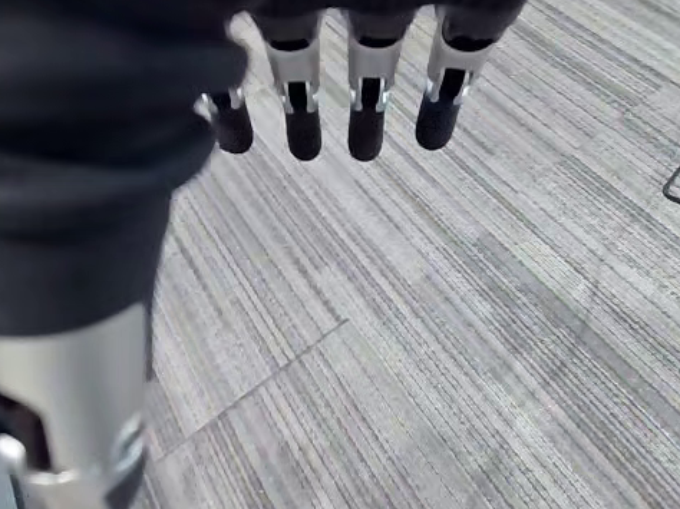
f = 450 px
Q1. Could you estimate how far the spot at (187, 308) is from the camera? (Unit: centimetres) Digits only.
A1. 60.7

Q2. Ranking the spot at (105, 396) and the spot at (345, 445) by distance from the camera, which comes out farther?
A2. spot at (345, 445)

Q3. Find the distance between the spot at (323, 374) and the camera. (Unit: centimetres) Digits only.
A3. 53.7

